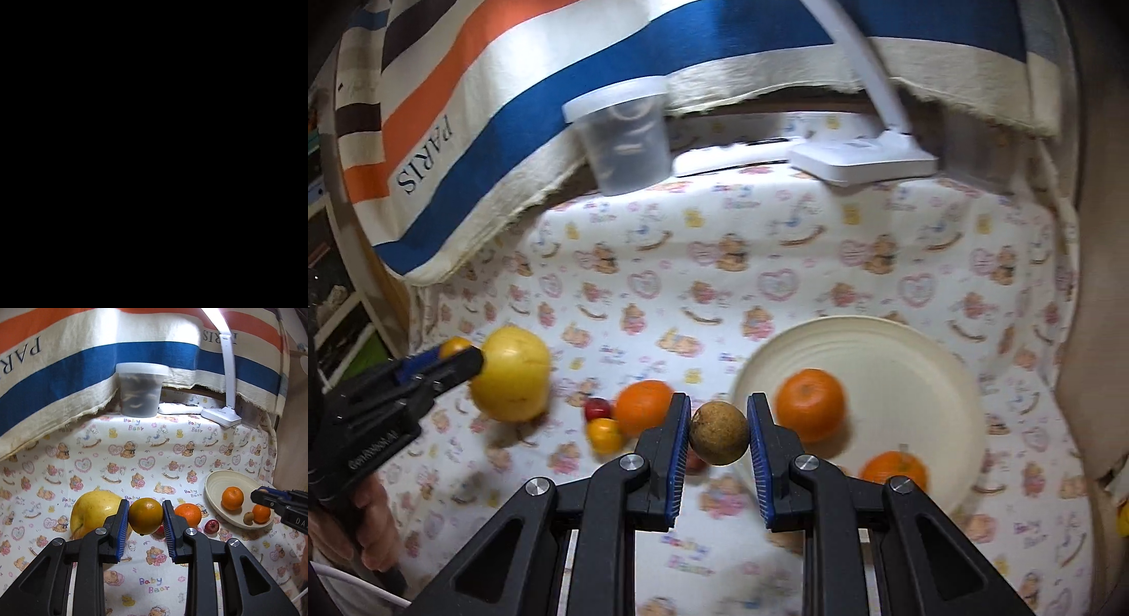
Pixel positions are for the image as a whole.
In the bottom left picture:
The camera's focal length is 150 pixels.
point column 187, row 442 to the yellow apple at column 95, row 511 dist:
23.3 cm
point column 162, row 576-point column 161, row 468 closer to camera:
point column 162, row 576
point column 187, row 442 to the yellow apple at column 95, row 511 depth separation:
16.1 cm
point column 222, row 435 depth (from camera):
32.5 cm
nearer of point column 120, row 580 and point column 146, row 536:
point column 120, row 580
estimated depth of point column 165, row 589:
13.6 cm
